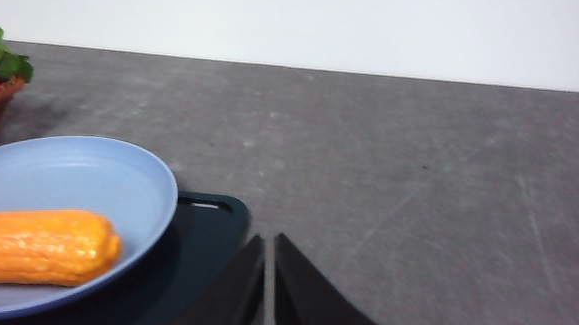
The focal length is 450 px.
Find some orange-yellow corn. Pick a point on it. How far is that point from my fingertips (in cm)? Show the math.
Where the fingertips would meet: pixel (270, 247), depth ≈ 12.3 cm
Orange-yellow corn: pixel (28, 248), depth ≈ 27.3 cm
Ahead = object depth - fingertip depth = 27.3 - 12.3 = 15.0 cm
Right of the fingertips ≈ -14.5 cm
Down from the fingertips ≈ 3.6 cm
Total distance = √(ahead² + right² + down²) = √(15.0² + (-14.5)² + 3.6²) = 21.2 cm
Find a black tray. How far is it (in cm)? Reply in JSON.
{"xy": [193, 246], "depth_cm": 33.6}
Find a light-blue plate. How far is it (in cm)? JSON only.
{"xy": [68, 176], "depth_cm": 39.4}
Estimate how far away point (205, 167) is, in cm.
44.1
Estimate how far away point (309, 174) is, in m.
0.440
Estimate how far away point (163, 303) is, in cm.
28.7
